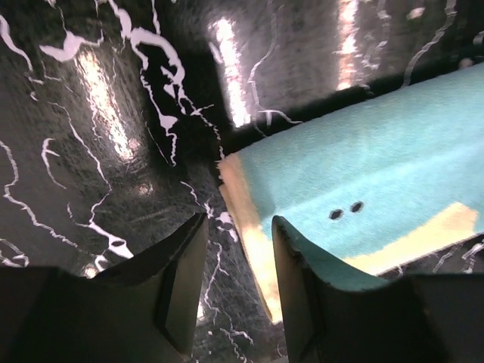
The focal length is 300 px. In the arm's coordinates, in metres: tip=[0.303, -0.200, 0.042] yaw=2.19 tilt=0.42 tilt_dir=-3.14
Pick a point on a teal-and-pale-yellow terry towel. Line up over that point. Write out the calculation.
Teal-and-pale-yellow terry towel: pixel (376, 179)
Where the gripper would land: (236, 214)
Gap right in the image ≈ 0.080 m
Gap up in the image ≈ 0.013 m
Image right, in the arm's axes = (cos(yaw), sin(yaw)) = (cos(2.19), sin(2.19)) = (-0.580, 0.814)
Image up, in the arm's axes = (-sin(yaw), cos(yaw)) = (-0.814, -0.580)
Move = gap right · image right + gap up · image up = 0.080 · (-0.580, 0.814) + 0.013 · (-0.814, -0.580) = (-0.057, 0.058) m
Goal = tip + move = (0.303, -0.200) + (-0.057, 0.058) = (0.246, -0.142) m
Distance to move = √((-0.057)² + 0.058²) = 0.081 m
Lined up before moving (within 0.02 m)? 0.081 ≥ 0.02, so no
